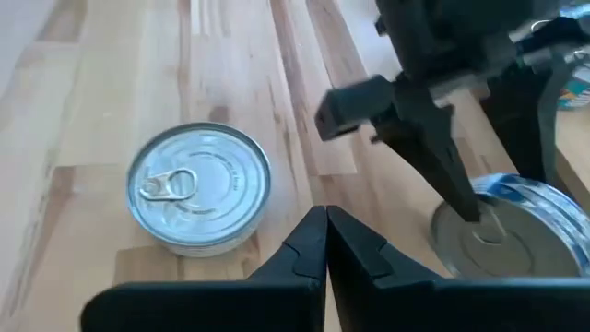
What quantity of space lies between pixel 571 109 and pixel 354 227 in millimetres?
314

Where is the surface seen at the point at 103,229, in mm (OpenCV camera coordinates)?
(-126, 40, 190)

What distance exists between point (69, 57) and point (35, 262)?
0.173 m

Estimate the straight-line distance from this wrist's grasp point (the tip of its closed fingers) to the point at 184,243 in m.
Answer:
0.095

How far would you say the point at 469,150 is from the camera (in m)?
0.289

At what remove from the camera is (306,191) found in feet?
0.762

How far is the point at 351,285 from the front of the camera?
0.071m

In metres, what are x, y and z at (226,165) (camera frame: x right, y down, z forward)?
(-0.049, -0.001, 0.196)

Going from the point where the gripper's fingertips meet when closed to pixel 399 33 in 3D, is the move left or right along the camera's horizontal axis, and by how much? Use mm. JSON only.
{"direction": "right", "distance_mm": 44}

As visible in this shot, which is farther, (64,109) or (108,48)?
(108,48)

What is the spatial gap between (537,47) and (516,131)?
0.170 feet

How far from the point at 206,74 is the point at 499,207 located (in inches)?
9.82

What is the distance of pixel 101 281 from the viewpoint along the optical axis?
175 mm

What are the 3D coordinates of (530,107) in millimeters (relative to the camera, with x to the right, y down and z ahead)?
(137, -36, 178)

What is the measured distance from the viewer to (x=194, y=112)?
0.249m

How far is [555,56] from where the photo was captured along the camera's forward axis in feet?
0.566

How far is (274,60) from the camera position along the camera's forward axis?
299mm

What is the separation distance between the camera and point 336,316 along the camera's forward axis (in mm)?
191

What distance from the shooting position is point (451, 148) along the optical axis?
0.167 metres

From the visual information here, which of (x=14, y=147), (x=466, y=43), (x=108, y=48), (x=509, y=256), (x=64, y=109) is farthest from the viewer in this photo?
(x=108, y=48)

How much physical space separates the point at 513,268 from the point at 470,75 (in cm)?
11.7

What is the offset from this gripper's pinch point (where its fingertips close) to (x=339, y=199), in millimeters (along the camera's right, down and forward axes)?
(20, 7, 125)

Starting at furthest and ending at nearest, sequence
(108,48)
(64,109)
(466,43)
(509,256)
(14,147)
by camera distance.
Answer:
1. (108,48)
2. (64,109)
3. (14,147)
4. (509,256)
5. (466,43)

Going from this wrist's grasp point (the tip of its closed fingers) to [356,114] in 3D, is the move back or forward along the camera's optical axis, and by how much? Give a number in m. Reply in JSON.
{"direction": "forward", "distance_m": 0.040}

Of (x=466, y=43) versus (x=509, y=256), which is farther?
(x=509, y=256)

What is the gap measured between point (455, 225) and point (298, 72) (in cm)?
19.7

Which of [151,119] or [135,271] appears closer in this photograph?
[135,271]
